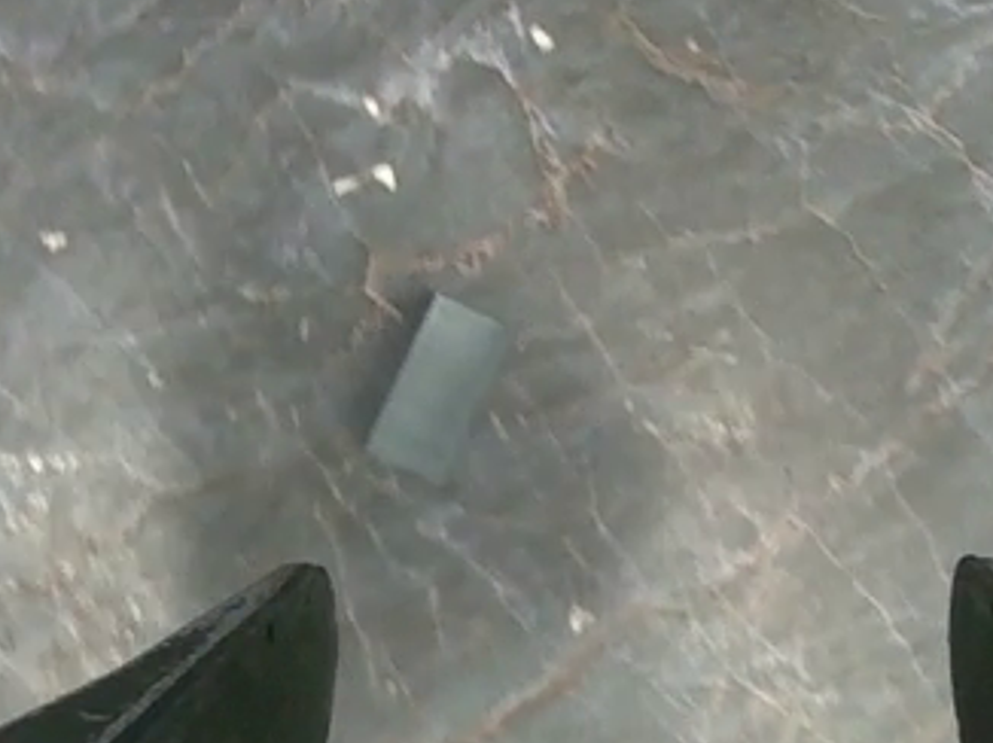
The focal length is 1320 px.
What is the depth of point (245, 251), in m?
0.19
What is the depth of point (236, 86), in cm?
18.9
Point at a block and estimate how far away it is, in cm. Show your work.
Pixel: (458, 348)
Endpoints: (403, 470), (474, 311)
Apparent span = √((474 − 403)² + (470 − 311)²) = 174 px
Real span ≈ 2.6 cm
Depth = focal length × real span ÷ apparent span = 1320 × 2.6 ÷ 174 = 19.7 cm
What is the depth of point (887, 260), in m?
0.21
